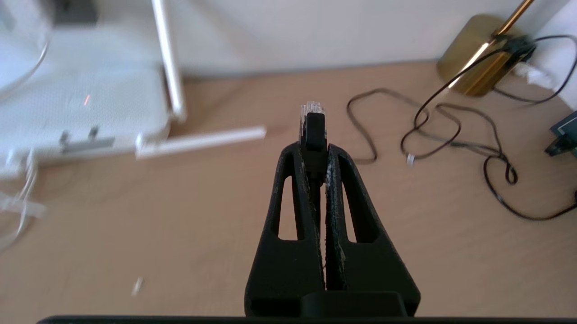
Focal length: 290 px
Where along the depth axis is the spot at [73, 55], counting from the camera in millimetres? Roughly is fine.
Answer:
Estimated at 377 millimeters.
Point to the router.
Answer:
[67, 106]
